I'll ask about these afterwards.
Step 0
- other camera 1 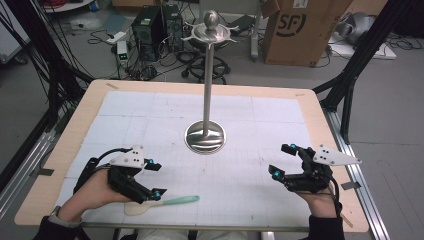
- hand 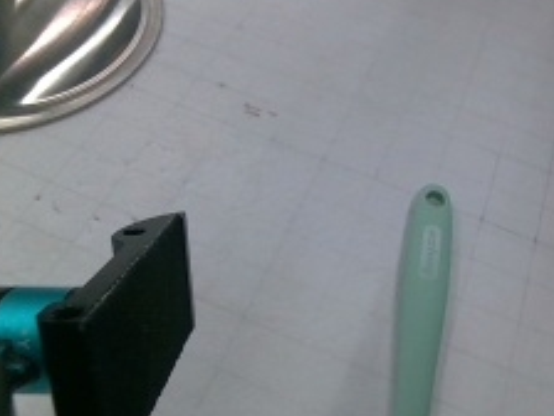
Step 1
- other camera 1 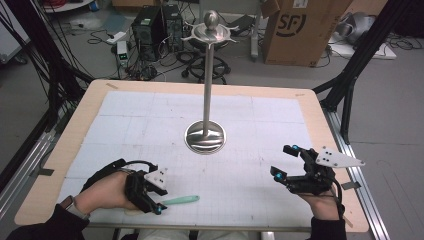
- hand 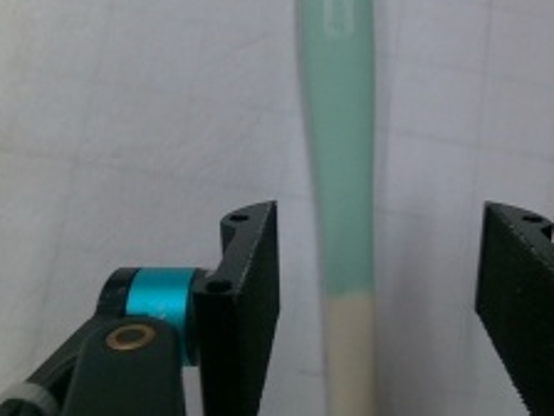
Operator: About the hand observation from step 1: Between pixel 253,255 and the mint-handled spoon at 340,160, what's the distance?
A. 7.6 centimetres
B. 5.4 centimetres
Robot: B
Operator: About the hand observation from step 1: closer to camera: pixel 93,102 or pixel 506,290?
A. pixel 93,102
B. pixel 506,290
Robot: B
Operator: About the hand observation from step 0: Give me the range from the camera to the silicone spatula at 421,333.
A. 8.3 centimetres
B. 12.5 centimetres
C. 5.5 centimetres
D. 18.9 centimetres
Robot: D
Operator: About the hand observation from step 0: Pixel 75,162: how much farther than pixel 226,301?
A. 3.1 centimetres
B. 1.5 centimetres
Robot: A
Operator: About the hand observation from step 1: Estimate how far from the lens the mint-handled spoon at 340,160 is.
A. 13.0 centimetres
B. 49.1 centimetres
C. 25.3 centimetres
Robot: A
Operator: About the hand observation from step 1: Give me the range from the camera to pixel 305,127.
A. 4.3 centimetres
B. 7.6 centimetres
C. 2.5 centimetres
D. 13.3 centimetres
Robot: D
